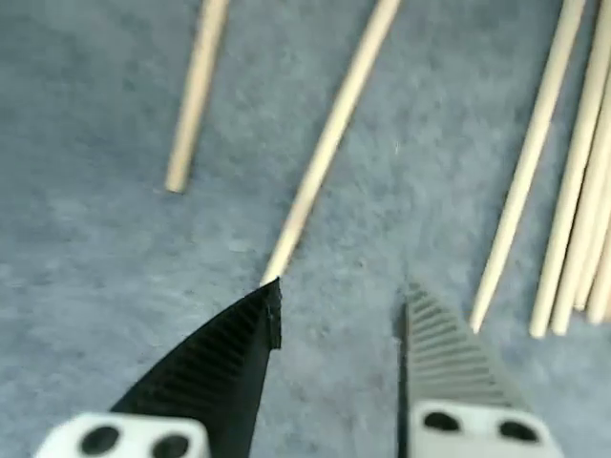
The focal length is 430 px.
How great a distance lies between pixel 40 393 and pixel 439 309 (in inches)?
7.32

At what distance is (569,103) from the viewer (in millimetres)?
141

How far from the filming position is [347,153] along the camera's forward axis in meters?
0.151

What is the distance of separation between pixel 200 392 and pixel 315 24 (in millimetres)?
113

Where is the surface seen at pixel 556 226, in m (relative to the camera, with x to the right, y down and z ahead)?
(0.088, 0.000, 0.153)

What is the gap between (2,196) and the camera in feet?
0.542

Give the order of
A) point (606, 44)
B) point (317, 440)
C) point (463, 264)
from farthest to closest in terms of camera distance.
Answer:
1. point (317, 440)
2. point (463, 264)
3. point (606, 44)

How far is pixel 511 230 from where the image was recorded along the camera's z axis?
154 mm

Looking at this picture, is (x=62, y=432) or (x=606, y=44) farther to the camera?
(x=606, y=44)

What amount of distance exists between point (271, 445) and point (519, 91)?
179mm

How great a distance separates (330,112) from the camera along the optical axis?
0.147 metres

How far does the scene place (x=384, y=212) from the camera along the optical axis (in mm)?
157

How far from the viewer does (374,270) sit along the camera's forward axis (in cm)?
16.6

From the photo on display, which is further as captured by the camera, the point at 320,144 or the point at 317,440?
the point at 317,440

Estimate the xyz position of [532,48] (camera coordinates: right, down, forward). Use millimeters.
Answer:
(71, -57, 136)

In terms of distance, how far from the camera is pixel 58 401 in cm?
19.8

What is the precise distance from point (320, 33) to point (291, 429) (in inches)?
6.51
